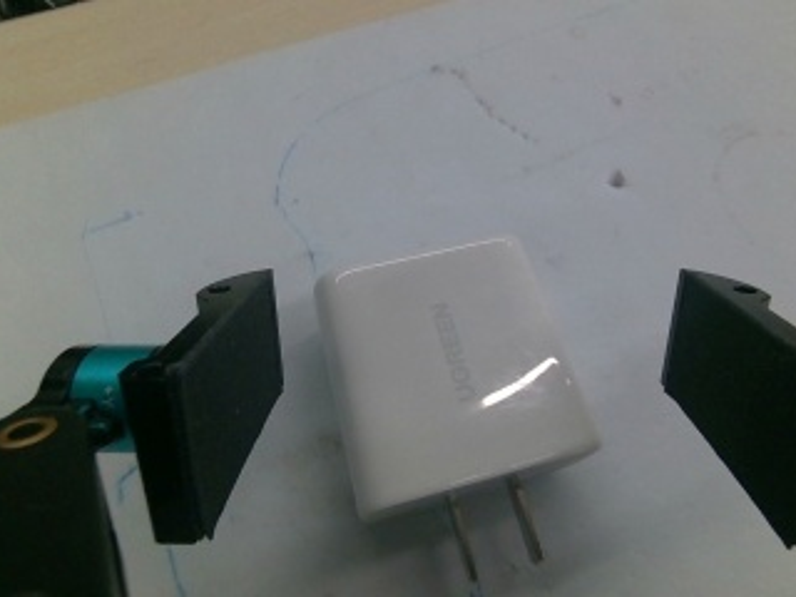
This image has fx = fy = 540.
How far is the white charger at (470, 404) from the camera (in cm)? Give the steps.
True size ≈ 4.6 cm
Opposite edges: (343, 431), (574, 383)
Size in the image = sqrt((574 - 343)^2 + (431 - 383)^2) = 236 px
Depth = focal length * true size / size in the image = 540 * 4.6 / 236 = 10.5 cm
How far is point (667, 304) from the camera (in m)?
0.14
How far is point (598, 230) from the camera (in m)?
0.15
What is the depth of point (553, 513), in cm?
12.0
